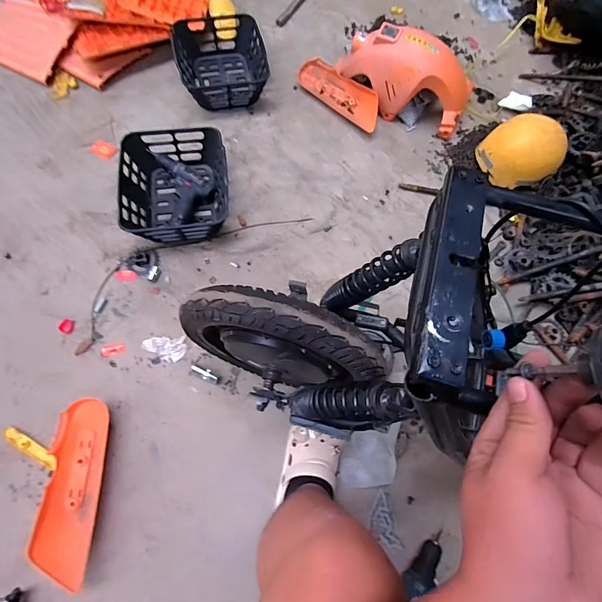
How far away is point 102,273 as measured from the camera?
95.1cm

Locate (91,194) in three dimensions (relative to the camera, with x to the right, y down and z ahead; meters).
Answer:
(-0.617, -0.313, 1.066)

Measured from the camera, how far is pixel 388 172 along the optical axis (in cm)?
114.9

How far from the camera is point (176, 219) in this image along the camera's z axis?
0.971m

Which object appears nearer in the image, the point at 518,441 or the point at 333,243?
the point at 518,441

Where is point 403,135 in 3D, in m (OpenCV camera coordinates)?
(0.343, -0.552, 1.212)

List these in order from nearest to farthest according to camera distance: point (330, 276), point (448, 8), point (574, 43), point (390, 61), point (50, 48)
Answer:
point (330, 276), point (390, 61), point (50, 48), point (574, 43), point (448, 8)

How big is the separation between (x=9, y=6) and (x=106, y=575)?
72.78 inches

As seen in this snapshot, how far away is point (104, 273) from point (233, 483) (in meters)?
0.618

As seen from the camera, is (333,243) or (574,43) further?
(574,43)

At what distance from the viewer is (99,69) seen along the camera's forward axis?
3.982 feet

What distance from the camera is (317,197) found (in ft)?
3.603

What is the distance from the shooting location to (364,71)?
3.852 feet

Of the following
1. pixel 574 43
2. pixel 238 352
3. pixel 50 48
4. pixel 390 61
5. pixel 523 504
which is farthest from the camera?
pixel 574 43

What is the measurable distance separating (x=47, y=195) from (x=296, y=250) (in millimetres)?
753

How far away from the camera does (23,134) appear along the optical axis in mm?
1151

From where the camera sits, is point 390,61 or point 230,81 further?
point 230,81

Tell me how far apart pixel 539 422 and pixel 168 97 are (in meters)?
1.396

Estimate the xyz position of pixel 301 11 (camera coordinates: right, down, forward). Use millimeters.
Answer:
(1, -1180, 1473)

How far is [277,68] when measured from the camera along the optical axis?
1.323 m

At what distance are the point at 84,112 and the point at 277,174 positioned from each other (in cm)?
68.1

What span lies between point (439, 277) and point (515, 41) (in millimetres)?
1773

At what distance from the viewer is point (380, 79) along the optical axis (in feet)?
3.765
